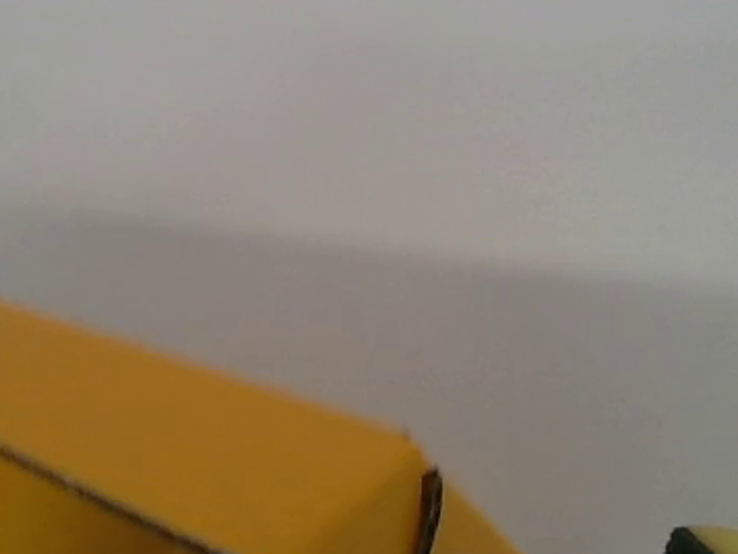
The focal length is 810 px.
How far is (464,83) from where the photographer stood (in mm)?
296

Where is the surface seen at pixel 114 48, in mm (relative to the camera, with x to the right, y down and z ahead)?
(-112, -101, 344)

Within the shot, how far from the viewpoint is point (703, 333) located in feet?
0.78

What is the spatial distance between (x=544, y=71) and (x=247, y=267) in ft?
0.41

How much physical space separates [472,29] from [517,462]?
0.16 metres

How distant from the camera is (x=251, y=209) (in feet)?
0.95

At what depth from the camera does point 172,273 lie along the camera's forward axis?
0.928 ft

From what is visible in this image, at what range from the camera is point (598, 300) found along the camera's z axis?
248 millimetres

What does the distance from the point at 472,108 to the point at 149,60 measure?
0.14m

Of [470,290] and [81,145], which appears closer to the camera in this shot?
[470,290]

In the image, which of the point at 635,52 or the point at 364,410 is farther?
the point at 635,52

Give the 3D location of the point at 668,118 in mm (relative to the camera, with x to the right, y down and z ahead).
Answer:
(96, -51, 272)

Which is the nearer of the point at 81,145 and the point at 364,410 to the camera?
the point at 364,410

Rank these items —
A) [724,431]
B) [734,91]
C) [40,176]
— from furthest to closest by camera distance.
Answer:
1. [40,176]
2. [734,91]
3. [724,431]

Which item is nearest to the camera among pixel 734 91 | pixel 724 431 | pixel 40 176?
pixel 724 431

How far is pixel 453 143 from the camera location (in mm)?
285

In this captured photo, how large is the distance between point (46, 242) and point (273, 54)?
117 mm

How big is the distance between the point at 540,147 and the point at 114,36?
0.639 feet

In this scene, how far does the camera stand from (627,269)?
251 millimetres

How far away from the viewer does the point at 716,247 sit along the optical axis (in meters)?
0.25

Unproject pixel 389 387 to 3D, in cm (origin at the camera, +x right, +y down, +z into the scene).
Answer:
(0.6, 3.4, 24.8)

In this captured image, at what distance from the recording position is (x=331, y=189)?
0.29m

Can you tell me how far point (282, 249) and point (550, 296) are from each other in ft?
0.30
